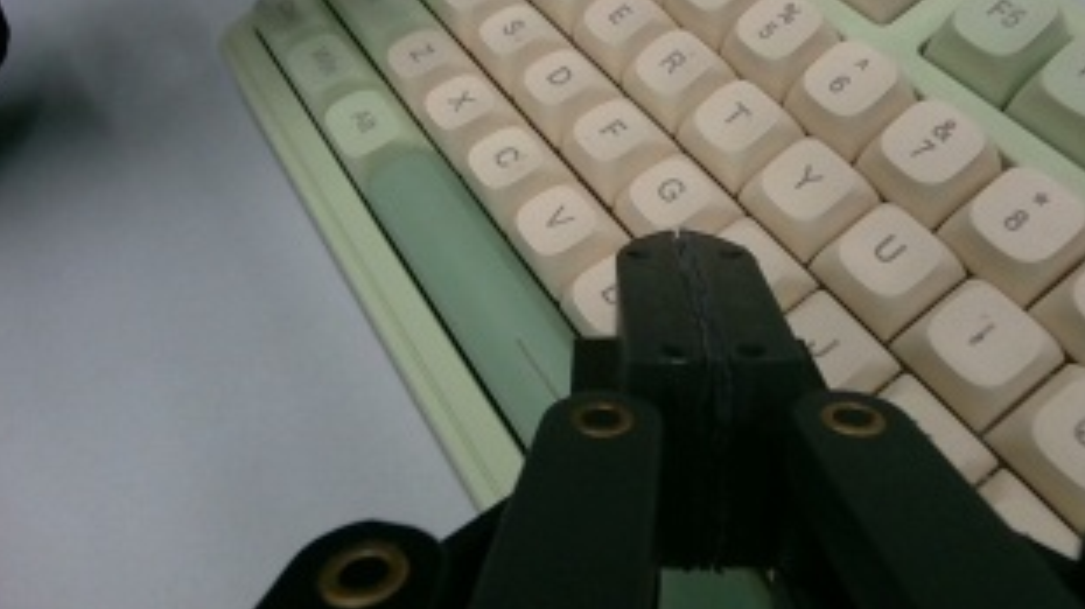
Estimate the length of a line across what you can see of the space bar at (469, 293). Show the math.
Real size ≈ 1.8 cm
Opposite edges: (437, 315), (520, 261)
Size in the image = √((520 − 437)² + (315 − 261)²) = 99 px
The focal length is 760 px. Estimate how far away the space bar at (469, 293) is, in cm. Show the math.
Distance = focal length × real size / size in the image = 760 × 1.8 / 99 = 13.8 cm
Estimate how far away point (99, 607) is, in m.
0.148
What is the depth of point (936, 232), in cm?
12.6
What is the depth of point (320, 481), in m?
0.153
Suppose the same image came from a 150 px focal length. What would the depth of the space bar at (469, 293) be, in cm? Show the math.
Distance = focal length × real size / size in the image = 150 × 1.8 / 99 = 2.7 cm
